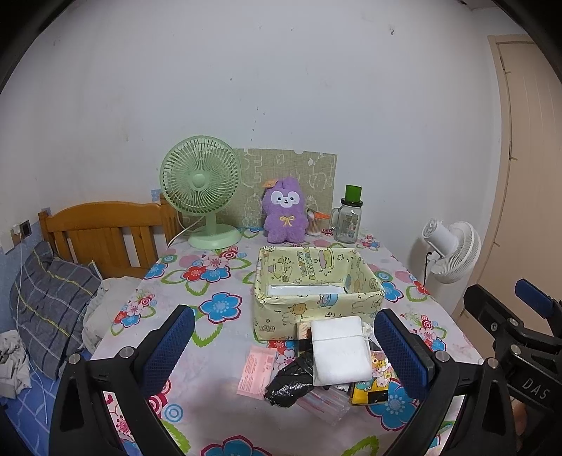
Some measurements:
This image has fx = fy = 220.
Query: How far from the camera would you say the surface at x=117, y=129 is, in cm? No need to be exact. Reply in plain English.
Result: Its depth is about 56 cm.
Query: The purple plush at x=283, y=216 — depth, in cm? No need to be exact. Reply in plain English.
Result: It's 66 cm away.
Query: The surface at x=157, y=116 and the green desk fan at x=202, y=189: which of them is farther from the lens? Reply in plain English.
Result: The surface at x=157, y=116 is deeper.
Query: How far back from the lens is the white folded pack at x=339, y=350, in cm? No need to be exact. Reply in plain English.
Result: It's 23 cm away.
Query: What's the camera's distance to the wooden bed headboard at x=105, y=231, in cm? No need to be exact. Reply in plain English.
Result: Somewhere near 69 cm.
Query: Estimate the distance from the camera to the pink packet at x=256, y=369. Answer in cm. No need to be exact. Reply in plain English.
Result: Depth: 27 cm.
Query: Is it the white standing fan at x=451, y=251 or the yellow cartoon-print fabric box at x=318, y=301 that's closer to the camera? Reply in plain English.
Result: Pretty sure it's the yellow cartoon-print fabric box.
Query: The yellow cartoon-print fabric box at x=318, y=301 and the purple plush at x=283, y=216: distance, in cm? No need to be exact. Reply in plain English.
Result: The distance is about 41 cm.
